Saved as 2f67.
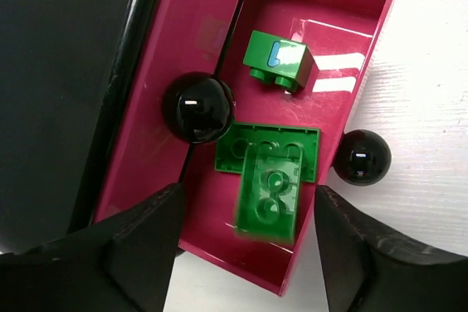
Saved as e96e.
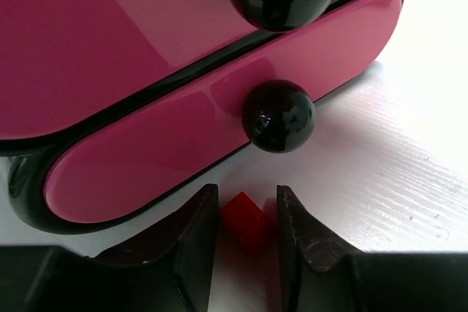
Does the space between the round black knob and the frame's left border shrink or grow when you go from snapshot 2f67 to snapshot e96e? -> shrink
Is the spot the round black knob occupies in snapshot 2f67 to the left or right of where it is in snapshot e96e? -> right
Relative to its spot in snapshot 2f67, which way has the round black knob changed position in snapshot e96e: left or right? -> left
